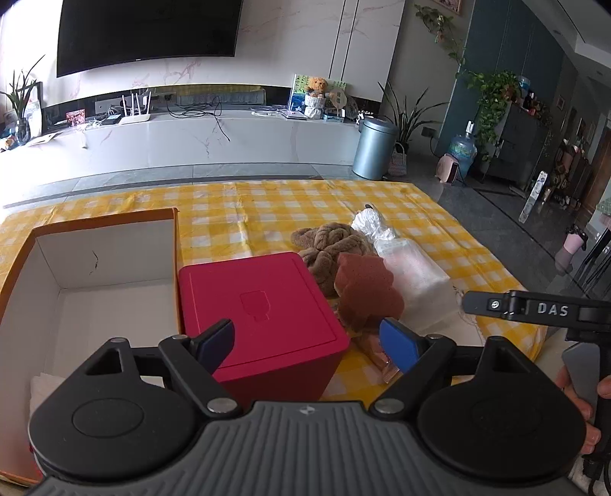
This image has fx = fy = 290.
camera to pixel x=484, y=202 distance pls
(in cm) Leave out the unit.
206.4
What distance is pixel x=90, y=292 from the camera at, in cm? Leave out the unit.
31.2
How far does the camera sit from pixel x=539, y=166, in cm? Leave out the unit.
270.0
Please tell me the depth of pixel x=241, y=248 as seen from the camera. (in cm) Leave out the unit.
44.3
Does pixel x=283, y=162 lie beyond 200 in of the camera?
No
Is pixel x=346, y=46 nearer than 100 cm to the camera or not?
No
